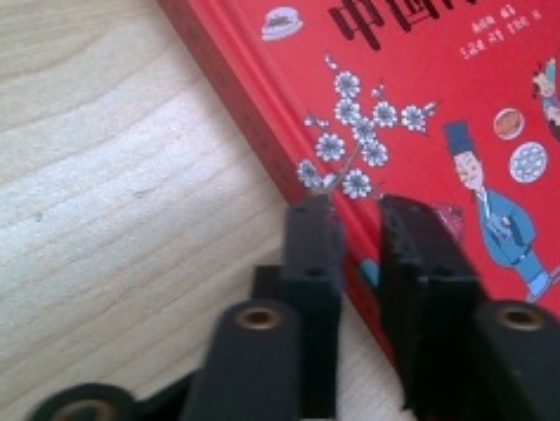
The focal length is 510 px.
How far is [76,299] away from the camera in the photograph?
9.8 centimetres

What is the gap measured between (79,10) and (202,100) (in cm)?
3.2

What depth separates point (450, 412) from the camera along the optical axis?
3.12 inches

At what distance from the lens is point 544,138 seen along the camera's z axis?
147 millimetres

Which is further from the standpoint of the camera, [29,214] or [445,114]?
[445,114]

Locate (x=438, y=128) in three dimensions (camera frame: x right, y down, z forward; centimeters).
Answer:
(3.9, -2.0, 12.5)

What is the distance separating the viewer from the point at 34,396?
0.091 meters

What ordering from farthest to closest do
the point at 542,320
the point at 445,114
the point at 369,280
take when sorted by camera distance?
the point at 445,114
the point at 369,280
the point at 542,320

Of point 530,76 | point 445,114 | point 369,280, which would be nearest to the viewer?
point 369,280

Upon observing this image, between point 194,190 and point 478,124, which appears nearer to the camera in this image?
point 194,190

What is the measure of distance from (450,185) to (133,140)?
72 mm

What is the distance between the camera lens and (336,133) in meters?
0.106

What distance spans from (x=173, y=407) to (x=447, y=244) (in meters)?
0.049

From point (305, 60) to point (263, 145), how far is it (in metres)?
0.021

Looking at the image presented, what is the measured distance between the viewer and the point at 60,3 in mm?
113

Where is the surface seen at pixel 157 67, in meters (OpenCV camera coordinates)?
(-0.027, -0.032, 0.118)

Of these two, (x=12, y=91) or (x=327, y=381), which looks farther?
(x=12, y=91)

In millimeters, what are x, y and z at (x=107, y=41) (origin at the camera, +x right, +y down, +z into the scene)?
(-37, -37, 115)

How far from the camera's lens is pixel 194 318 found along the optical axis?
105 mm

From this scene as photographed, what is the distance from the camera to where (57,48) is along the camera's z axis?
110 mm

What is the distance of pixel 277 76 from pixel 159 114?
2.8 cm

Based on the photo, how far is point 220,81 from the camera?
119mm

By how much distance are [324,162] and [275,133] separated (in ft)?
0.059
